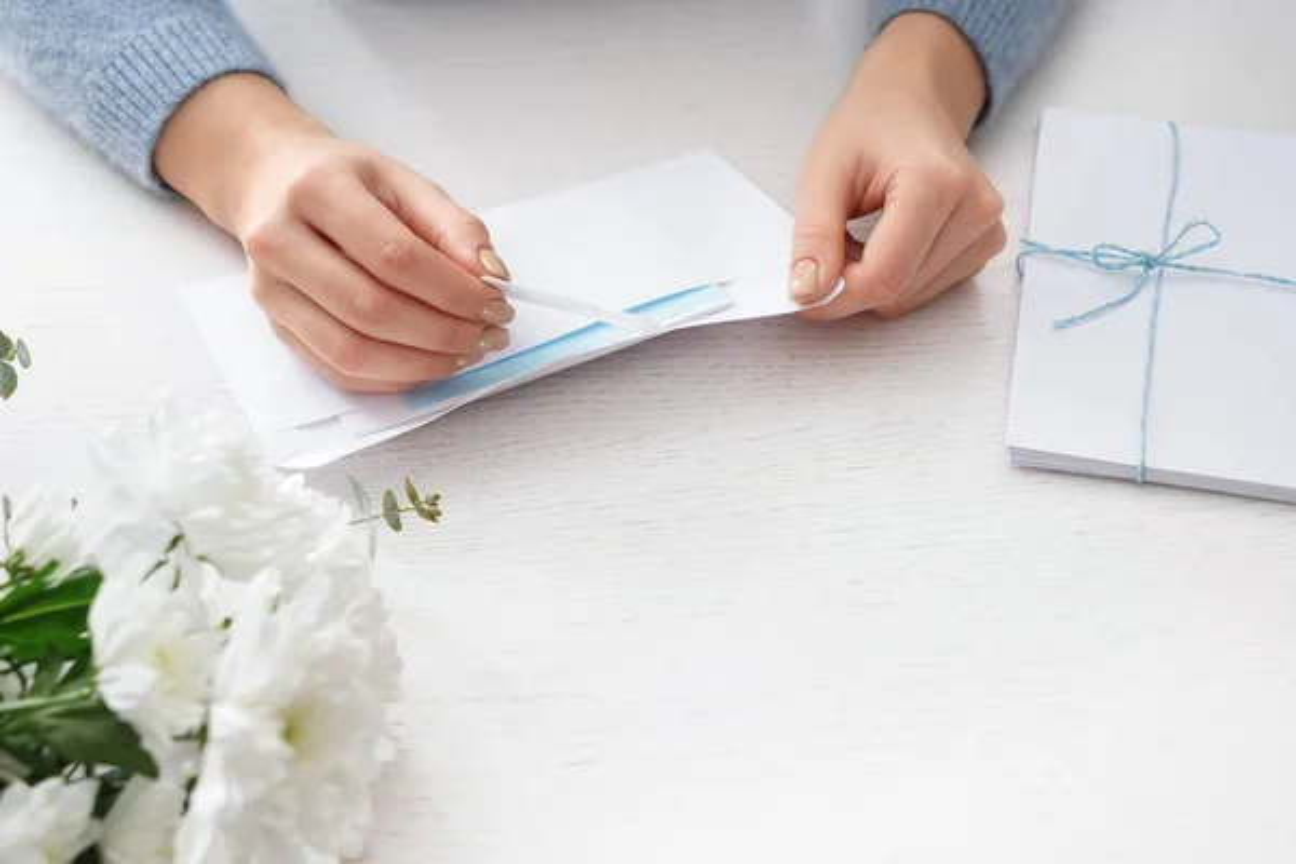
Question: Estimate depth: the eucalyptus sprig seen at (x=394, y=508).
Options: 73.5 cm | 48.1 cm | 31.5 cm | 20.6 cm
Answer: 73.5 cm

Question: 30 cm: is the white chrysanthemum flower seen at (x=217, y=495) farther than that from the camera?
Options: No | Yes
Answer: Yes

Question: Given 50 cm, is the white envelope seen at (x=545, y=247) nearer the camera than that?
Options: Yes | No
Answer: No

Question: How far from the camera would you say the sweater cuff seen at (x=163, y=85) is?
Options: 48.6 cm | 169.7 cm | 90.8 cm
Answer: 90.8 cm

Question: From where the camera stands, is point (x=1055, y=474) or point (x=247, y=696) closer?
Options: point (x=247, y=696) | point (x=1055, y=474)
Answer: point (x=247, y=696)

